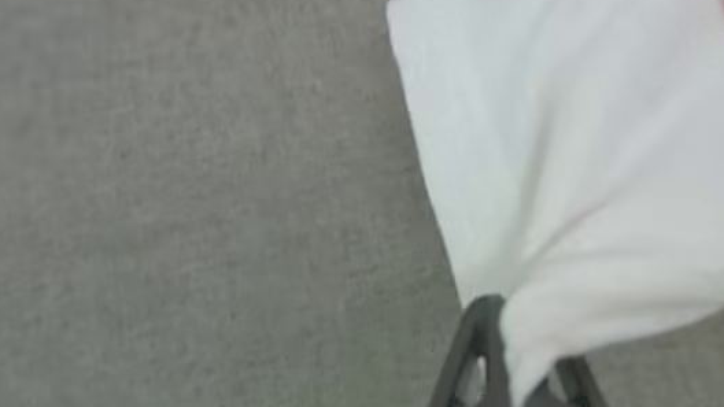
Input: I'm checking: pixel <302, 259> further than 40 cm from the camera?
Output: No
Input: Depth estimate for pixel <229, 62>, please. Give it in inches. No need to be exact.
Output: About 8 in
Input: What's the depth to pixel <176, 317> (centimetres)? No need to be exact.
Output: About 17 cm
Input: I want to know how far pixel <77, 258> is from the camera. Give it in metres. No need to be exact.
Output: About 0.18 m
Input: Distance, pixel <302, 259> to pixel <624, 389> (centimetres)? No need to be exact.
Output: About 8 cm
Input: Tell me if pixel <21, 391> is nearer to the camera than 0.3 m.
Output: Yes
